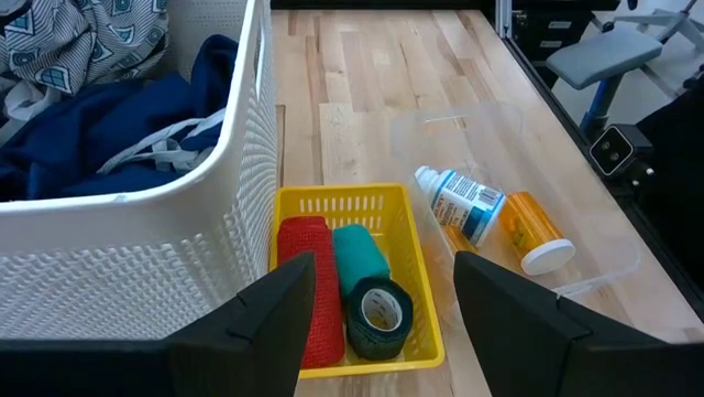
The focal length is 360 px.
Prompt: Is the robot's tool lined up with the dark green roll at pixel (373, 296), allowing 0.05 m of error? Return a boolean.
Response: False

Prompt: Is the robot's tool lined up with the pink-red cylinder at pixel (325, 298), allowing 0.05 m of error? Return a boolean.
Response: False

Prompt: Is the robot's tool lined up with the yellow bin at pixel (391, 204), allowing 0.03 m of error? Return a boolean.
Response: False

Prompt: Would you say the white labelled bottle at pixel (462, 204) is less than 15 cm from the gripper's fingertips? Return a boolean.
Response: False

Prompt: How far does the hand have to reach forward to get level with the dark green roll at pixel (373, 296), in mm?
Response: For the fingertips to be even with the dark green roll at pixel (373, 296), the arm must advance 129 mm.

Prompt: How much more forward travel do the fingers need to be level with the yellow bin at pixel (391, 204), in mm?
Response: Measured along the approach axis, the fingertips are short of the yellow bin at pixel (391, 204) by 217 mm.

